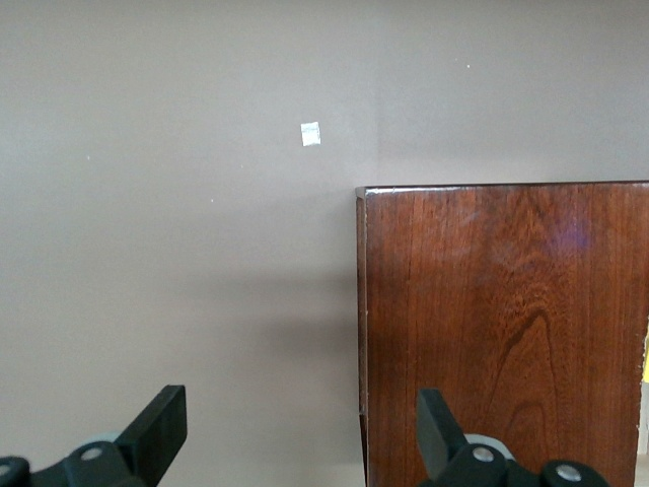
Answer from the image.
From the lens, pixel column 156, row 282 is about 56.6 centimeters away.
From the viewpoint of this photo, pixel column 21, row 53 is 52.3 centimeters away.
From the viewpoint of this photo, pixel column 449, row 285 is 34.9 centimeters away.
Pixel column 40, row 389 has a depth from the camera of 59.3 centimeters.
